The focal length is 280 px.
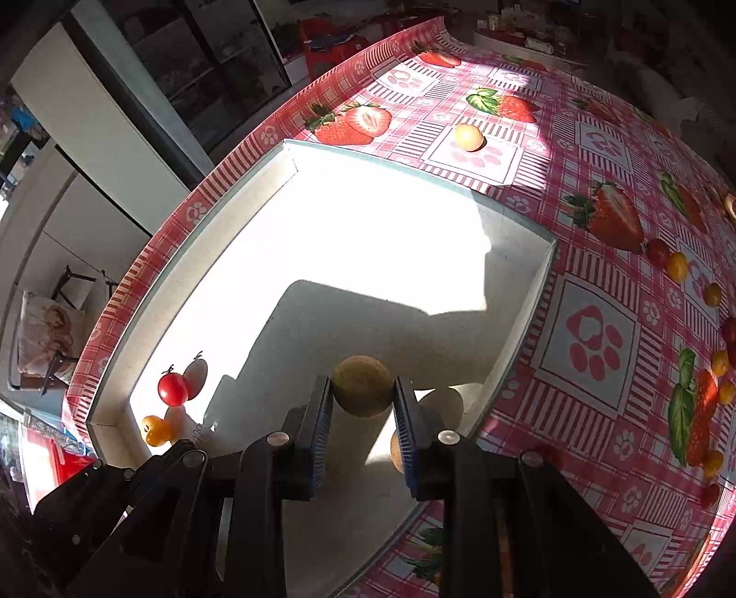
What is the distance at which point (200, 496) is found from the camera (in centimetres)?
5.2

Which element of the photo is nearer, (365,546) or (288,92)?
(365,546)

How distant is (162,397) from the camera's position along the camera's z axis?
14.3 centimetres

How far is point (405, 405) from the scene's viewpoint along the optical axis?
0.317 feet

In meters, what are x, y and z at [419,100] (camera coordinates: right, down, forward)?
(0.066, -0.238, 0.246)

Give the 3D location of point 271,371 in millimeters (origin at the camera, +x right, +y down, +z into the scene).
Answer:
(-51, 33, 155)

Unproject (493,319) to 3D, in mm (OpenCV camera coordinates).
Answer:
(72, 3, 141)

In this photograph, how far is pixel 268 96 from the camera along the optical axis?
1.413m

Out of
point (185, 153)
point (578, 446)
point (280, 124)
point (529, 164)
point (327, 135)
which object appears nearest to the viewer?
point (578, 446)

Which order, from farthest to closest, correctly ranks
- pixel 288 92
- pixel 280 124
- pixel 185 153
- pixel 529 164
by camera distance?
pixel 288 92
pixel 185 153
pixel 280 124
pixel 529 164

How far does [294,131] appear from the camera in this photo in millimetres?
219

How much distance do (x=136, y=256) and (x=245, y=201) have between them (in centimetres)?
133.9

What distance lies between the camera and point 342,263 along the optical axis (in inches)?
6.80

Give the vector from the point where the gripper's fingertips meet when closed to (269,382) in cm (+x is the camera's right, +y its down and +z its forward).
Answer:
(-5.3, 0.2, 2.3)

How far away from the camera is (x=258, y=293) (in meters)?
0.177

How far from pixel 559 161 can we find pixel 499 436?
232mm

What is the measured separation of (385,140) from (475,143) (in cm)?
8.1

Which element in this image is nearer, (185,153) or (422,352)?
(422,352)

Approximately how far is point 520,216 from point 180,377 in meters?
0.222

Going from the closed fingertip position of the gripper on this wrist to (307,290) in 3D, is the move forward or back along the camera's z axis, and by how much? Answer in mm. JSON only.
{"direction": "forward", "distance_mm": 41}

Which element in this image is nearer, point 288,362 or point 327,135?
point 288,362

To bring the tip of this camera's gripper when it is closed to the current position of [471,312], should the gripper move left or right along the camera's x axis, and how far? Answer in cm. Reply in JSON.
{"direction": "right", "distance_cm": 5.9}

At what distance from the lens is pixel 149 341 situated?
17.2 centimetres

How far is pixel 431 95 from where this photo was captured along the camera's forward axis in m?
0.248

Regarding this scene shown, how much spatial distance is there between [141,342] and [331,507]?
6.92 inches

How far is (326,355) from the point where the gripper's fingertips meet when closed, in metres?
0.034

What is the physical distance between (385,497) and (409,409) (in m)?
0.063
